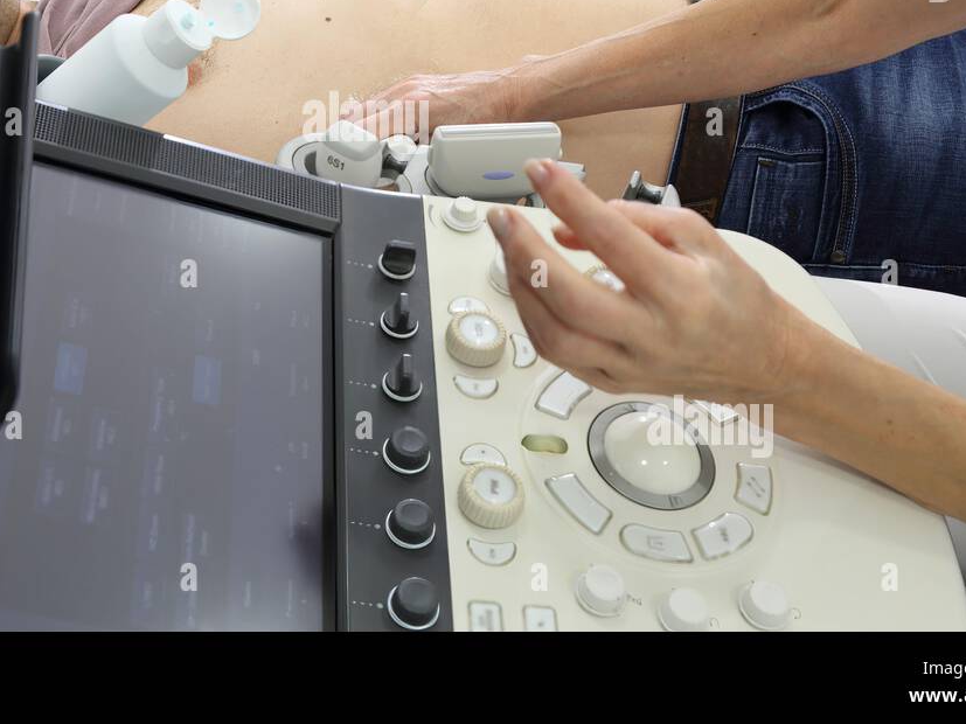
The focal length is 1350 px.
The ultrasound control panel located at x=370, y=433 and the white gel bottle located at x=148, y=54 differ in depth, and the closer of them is the ultrasound control panel.
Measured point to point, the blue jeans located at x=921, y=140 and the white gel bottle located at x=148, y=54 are 20.6 in apart.
